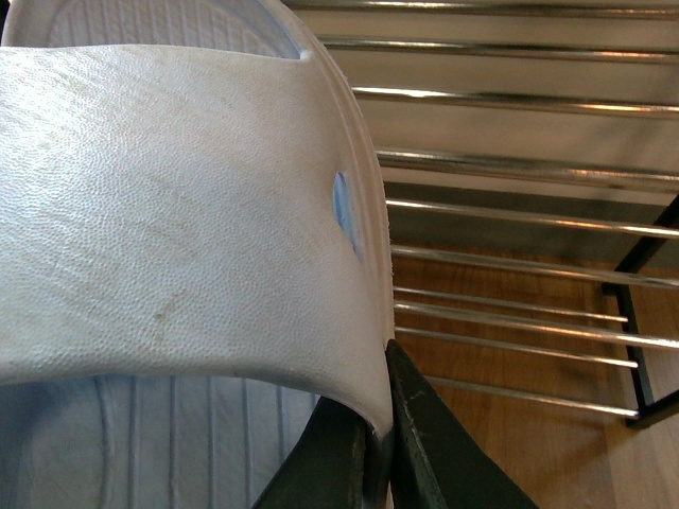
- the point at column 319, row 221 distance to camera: 7.4 cm
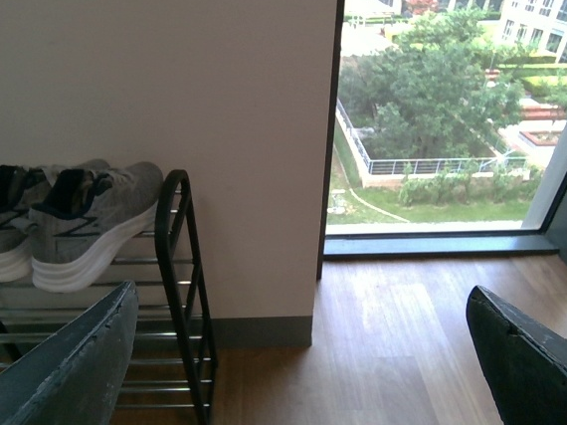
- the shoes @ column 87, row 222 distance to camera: 43.3 cm
